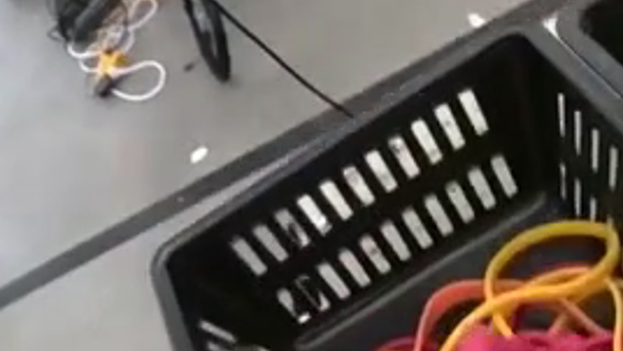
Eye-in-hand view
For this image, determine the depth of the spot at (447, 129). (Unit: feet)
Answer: 0.7 ft.
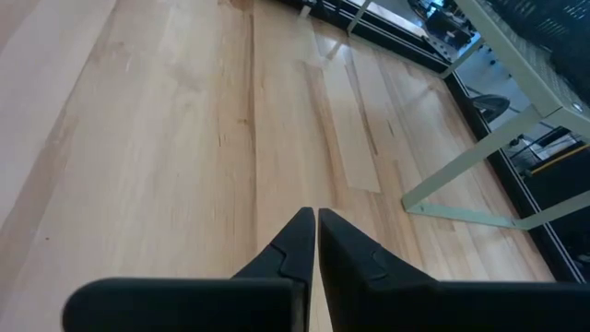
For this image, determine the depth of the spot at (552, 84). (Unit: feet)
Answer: 0.7 ft.
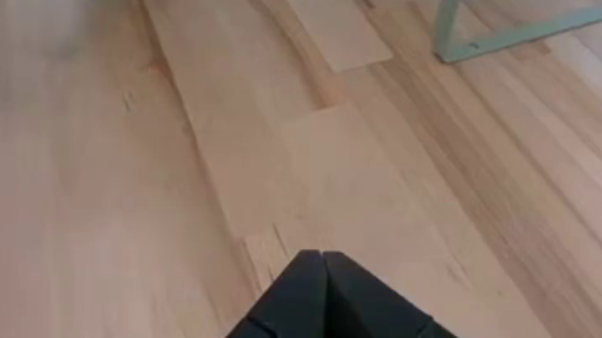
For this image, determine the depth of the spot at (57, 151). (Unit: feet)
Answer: 1.0 ft.
